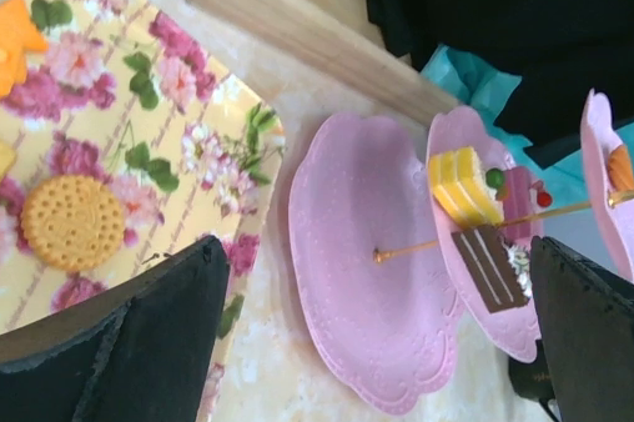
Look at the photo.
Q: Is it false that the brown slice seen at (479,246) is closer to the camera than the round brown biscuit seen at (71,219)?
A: yes
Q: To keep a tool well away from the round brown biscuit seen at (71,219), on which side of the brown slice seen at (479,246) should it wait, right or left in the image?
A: right
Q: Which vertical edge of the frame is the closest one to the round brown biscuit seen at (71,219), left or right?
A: left
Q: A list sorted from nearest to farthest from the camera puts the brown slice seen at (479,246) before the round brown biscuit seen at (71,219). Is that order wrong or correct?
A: wrong
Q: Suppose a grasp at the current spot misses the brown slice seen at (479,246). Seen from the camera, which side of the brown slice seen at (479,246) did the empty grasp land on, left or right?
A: left
